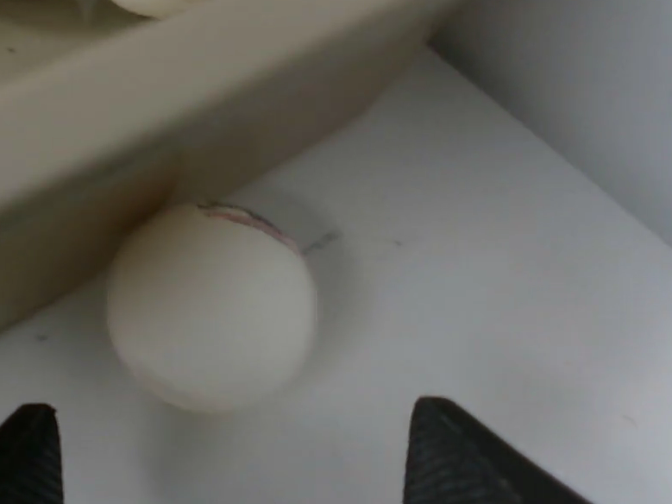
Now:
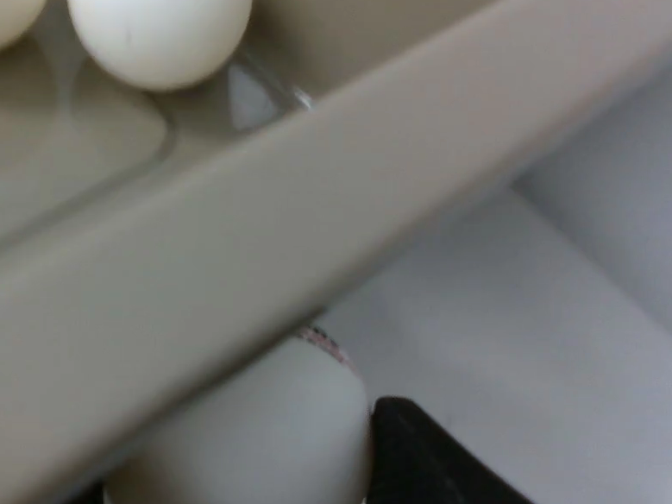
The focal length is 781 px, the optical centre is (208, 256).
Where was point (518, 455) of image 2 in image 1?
[454, 271]
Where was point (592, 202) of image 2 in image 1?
[535, 82]
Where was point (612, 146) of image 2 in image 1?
[549, 31]
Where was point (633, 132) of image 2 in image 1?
[564, 16]
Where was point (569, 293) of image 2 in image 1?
[509, 153]
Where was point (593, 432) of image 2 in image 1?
[520, 256]
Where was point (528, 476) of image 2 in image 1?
[462, 286]
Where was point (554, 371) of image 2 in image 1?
[490, 211]
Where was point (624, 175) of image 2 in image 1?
[561, 56]
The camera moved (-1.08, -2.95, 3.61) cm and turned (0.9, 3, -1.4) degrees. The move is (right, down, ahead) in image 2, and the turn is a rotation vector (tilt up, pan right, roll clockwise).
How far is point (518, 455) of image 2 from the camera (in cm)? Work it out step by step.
In image 1: (454, 271)
Lens distortion: small
Without the rotation = (454, 271) rotated by (-0.9, -3, 1.4) degrees = (409, 288)
Disparity in y = 288 - 455 = -167 px
Pixels from centre = 288 - 256 = 32 px
Depth = (focal length * move down - pixels from centre * move ahead) / disparity = (781 * (-2.95) - 32 * 3.61) / (-167) = (-2303.95 - 115.52) / (-167) = -2419.47 / (-167) = 14.5 cm
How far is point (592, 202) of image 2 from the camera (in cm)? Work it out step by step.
In image 1: (535, 82)
Lens distortion: small
Without the rotation = (535, 82) rotated by (-0.9, -3, 1.4) degrees = (491, 106)
Disparity in x = 491 - 592 = -101 px
Pixels from centre = 491 - 208 = 283 px
Depth = (focal length * move right - pixels from centre * move ahead) / disparity = (781 * (-1.08) - 283 * 3.61) / (-101) = (-843.48 - 1021.63) / (-101) = -1865.11 / (-101) = 18.5 cm
